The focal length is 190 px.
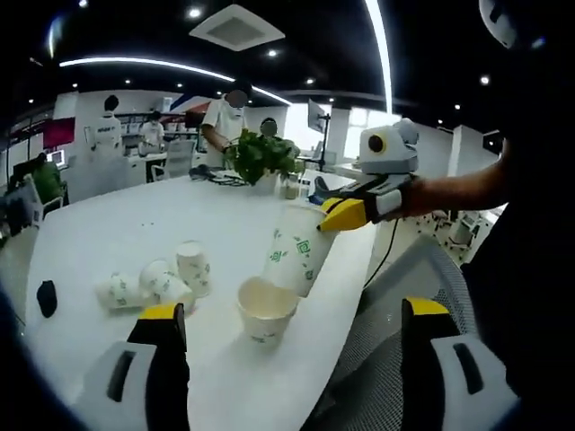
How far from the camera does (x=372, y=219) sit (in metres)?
0.189

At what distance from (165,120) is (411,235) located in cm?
654.1

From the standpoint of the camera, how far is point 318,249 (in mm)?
182

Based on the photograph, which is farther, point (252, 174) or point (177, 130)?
point (177, 130)

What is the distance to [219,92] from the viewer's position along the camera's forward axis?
4975 mm

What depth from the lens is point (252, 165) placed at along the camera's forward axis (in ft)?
2.741

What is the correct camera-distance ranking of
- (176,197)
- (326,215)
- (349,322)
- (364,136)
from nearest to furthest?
(326,215), (364,136), (349,322), (176,197)

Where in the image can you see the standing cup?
(266, 310)

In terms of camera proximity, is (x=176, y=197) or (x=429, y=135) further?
(x=429, y=135)

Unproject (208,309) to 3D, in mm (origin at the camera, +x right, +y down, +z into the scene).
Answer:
(-138, 157, 267)

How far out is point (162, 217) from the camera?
53.9 cm

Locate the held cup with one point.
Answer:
(296, 250)

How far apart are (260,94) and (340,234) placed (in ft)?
20.736

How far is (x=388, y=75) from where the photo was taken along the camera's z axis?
2.297 metres

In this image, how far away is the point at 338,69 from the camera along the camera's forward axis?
10.672 ft

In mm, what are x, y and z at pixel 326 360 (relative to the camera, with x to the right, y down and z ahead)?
(49, 206, 208)

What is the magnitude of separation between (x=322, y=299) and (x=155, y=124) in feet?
14.524

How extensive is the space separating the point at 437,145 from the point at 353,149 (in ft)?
8.688

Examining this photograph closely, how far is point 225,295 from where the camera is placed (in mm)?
305
